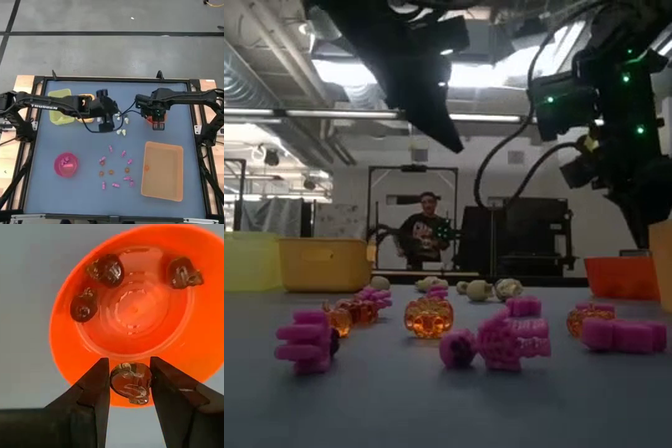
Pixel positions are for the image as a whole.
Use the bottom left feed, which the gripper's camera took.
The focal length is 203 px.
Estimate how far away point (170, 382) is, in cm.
7.7
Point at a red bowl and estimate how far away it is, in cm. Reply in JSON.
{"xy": [66, 330], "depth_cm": 13.0}
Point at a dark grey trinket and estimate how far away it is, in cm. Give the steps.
Position in the image: (130, 379)
Endpoints: (130, 363), (130, 402)
Size in pixels = 402 - 363 = 39 px
True size ≈ 1.9 cm
Distance from the camera = focal length × true size / size in pixels = 203 × 1.9 / 39 = 9.9 cm
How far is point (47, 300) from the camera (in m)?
0.14
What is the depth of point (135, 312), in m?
0.15
